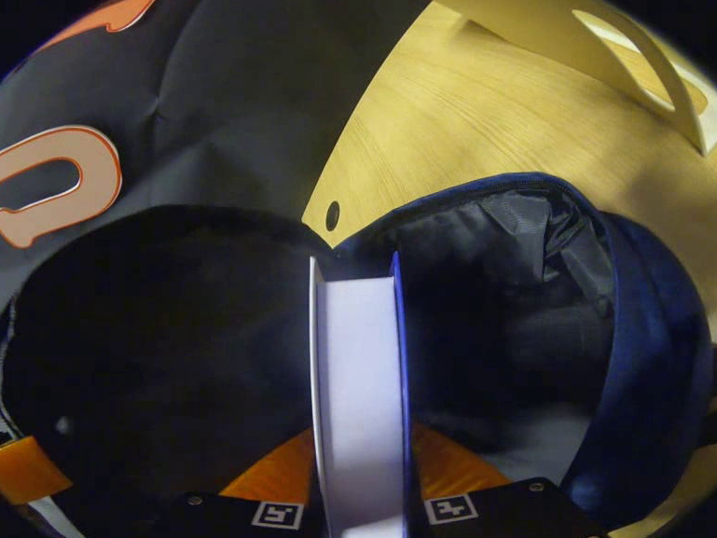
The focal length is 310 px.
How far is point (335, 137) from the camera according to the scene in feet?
1.651

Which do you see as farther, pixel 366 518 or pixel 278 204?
pixel 278 204

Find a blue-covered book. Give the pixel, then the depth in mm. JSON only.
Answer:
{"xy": [358, 392], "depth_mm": 99}

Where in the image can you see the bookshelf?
(555,28)

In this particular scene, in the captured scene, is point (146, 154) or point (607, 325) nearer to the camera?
point (607, 325)

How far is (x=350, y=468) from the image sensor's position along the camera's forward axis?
85 millimetres

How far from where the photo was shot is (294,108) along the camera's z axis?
0.411 meters

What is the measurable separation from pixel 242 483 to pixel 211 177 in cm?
52.1

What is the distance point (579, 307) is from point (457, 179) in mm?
167

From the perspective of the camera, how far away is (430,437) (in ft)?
0.350

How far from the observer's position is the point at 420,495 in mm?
64

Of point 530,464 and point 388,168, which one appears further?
point 388,168

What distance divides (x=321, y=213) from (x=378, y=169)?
20.0cm

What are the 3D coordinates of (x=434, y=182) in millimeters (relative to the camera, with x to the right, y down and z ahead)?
(74, -98, 277)

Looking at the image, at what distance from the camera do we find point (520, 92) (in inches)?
6.89

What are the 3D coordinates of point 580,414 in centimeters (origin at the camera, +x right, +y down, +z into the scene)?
(12.2, 8.4, 11.0)

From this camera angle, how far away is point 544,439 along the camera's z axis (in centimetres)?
12.3

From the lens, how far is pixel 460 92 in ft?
0.786

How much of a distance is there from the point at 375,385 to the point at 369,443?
0.025 metres
